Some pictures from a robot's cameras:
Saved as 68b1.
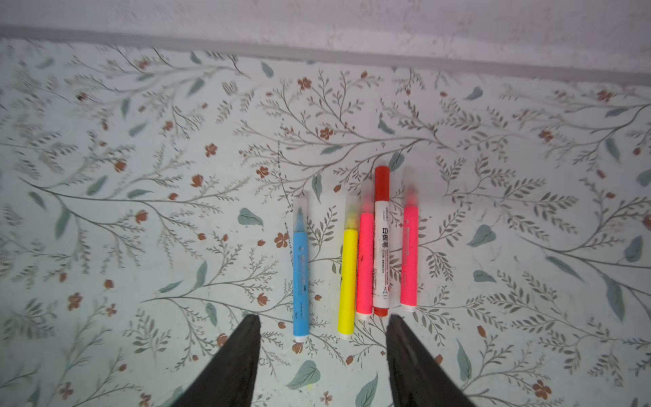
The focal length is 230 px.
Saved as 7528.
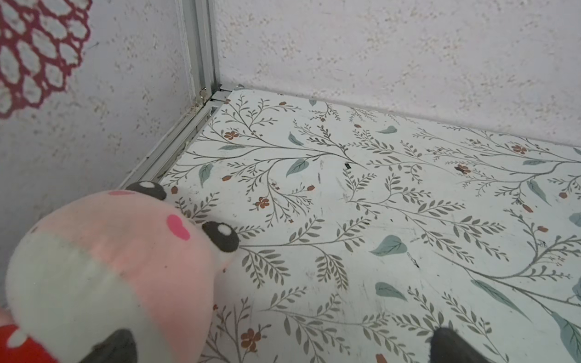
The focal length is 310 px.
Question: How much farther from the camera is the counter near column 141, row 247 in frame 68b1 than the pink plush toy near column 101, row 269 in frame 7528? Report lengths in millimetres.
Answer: 119

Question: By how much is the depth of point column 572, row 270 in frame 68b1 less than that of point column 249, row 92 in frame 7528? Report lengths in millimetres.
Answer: 200

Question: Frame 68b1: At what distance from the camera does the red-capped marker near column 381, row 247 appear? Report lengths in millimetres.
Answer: 230

